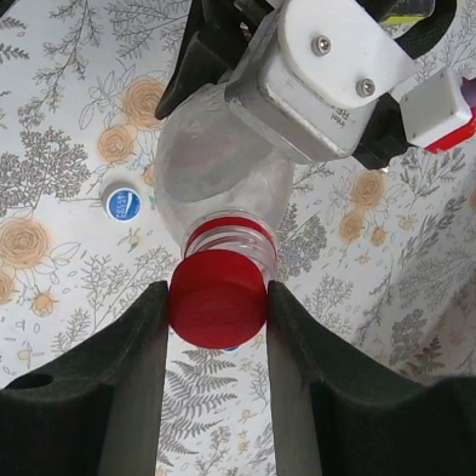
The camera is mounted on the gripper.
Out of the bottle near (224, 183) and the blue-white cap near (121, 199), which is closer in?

the bottle

